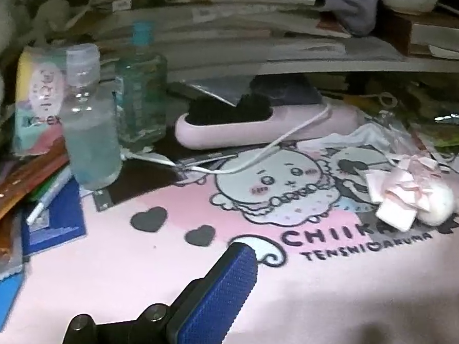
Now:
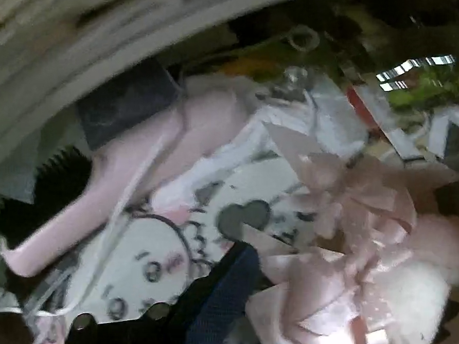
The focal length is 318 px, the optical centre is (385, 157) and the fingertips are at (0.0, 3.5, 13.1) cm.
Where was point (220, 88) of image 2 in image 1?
[347, 106]
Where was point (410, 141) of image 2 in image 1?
[443, 160]
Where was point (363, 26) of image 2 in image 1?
[422, 102]
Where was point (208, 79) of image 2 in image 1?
[335, 100]
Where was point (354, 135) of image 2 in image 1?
[413, 152]
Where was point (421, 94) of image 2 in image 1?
[452, 143]
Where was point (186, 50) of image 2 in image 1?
[319, 81]
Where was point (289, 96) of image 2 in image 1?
[381, 124]
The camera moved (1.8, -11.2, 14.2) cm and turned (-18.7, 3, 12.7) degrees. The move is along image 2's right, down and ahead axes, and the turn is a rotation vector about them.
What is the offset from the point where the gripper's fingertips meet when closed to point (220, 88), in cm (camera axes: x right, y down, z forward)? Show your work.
Match in image 1: (347, 106)
Lens distortion: too large to triangulate
Depth ≈ 17.6 cm
Right of the camera ≈ -10.3 cm
Down from the camera ≈ -4.3 cm
From the fingertips = (right, down, depth) - fingertips = (-10.3, -4.3, 17.6) - (0.0, 3.5, 13.1) = (-10.3, -7.8, 4.5) cm
Between the fingers? no
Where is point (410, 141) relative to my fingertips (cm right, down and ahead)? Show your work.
Match in image 1: (443, 160)
Lens distortion: small
Corrected for the turn = (443, 160) rotated by (18.7, -3, -12.7) degrees = (416, 42)
Parallax in y = 42 - 141 = -99 px
Pixels from centre = 42 - 157 = -115 px
Depth = (focal length * move down - pixels from centre * move ahead) / parallax = (318 * (-11.2) - (-115) * 14.2) / (-99) = (-3561.6 - (-1633)) / (-99) = -1928.6 / (-99) = 19.5 cm
Right of the camera = (x - centre x) * depth / focal length = (410 - 385) * 19.5 / 318 = 1.5 cm
Down from the camera = (y - centre y) * depth / focal length = (141 - 157) * 19.5 / 318 = -1.0 cm
From the fingertips = (right, down, depth) - fingertips = (1.5, -1.0, 19.5) - (0.0, 3.5, 13.1) = (1.5, -4.5, 6.4) cm
Between the fingers? no
